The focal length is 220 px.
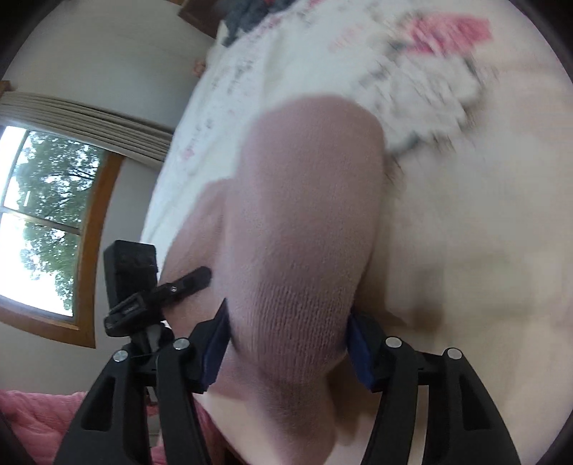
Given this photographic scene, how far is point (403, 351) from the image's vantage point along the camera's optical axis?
6.5cm

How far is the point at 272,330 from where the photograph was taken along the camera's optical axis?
0.087 metres

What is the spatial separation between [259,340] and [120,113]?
1.805 meters

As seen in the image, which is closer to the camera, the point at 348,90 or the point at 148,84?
the point at 348,90

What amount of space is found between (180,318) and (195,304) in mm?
25

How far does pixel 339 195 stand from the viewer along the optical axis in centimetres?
9.7

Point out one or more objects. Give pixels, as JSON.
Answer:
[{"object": "pink blanket", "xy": [36, 411]}, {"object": "dark grey cloth", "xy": [247, 14]}, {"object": "floral cover", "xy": [429, 53]}, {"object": "window", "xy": [43, 222]}]

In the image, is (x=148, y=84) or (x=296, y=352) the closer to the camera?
(x=296, y=352)

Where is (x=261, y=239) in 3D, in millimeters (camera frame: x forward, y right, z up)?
(94, -11, 2)

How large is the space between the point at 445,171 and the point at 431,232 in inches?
1.64

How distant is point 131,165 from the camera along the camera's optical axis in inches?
48.23

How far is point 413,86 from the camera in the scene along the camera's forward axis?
0.128 metres

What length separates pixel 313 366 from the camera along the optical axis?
0.289 feet

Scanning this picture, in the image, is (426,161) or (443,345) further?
(426,161)

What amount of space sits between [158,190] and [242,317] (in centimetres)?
99.2

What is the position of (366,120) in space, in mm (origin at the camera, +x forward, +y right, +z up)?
(114, 50, 77)

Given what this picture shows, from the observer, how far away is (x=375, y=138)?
0.383ft

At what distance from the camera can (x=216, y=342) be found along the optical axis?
0.272 feet
